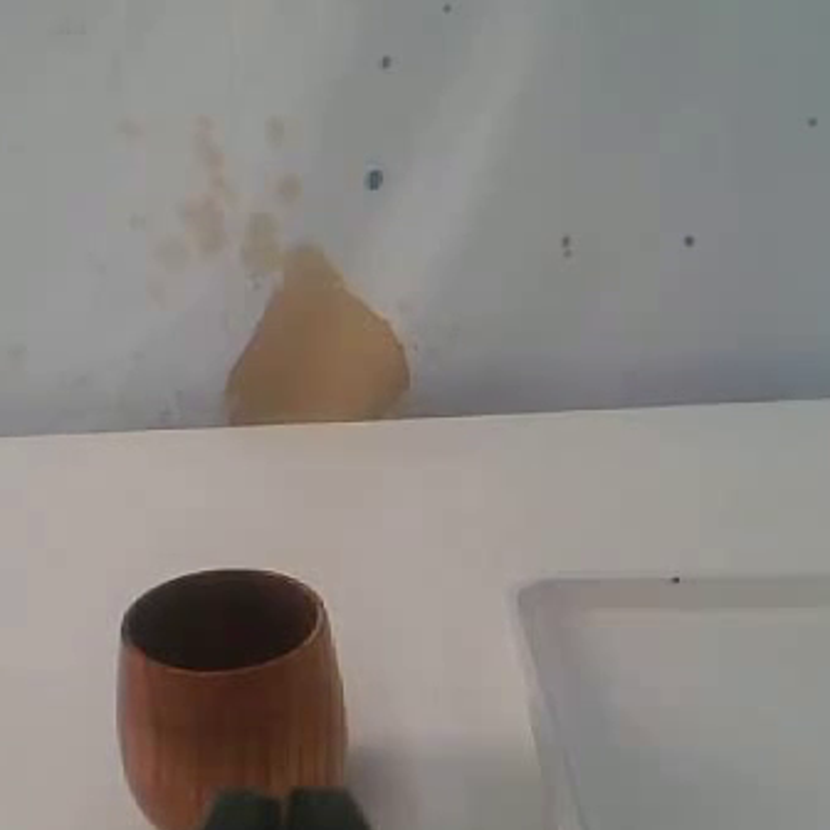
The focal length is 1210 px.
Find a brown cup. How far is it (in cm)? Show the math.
Pixel: (228, 700)
Edges: (119, 717), (341, 685)
Apparent size = √((341 - 119)² + (717 - 685)²) = 224 px
Real size ≈ 7.1 cm
Depth = focal length · real size / apparent size = 1210 · 7.1 / 224 = 38.4 cm
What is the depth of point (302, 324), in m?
0.769
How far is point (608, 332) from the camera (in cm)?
76.8
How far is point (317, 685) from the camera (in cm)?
37.7
